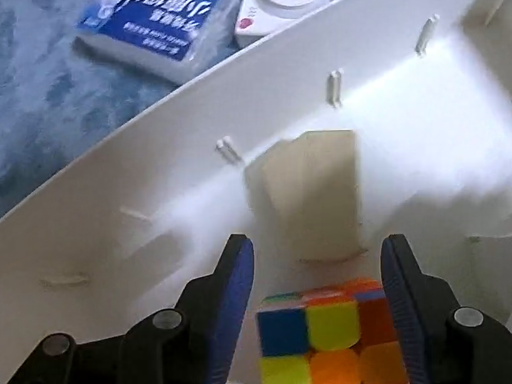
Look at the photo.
Question: Under the rule 'ignore the colourful cube at pixel (332,355) unless it is the nearer of it and the blue-white pack to the lens', is the colourful cube at pixel (332,355) ignored?
Answer: no

Question: Suppose a depth-based mist overlay is applied to the picture. Which of the colourful cube at pixel (332,355) or the blue-white pack would be hidden more by the mist?
Answer: the blue-white pack

Question: Which half of the photo, left or right, would you crop off to get rid of the blue-white pack?
Answer: left

Question: Suppose the image is rotated 180 degrees. Which of the blue-white pack or the colourful cube at pixel (332,355) would end up nearer the top edge?
Answer: the colourful cube

Question: If a printer prints this photo starting from its bottom edge, which of the blue-white pack or the colourful cube at pixel (332,355) gets printed first?
Answer: the colourful cube

Question: If you cut out the blue-white pack and the colourful cube at pixel (332,355) and pasted them in a row keeping their left-to-right order, which would be leftmost, the colourful cube at pixel (332,355) or the blue-white pack?
Answer: the blue-white pack

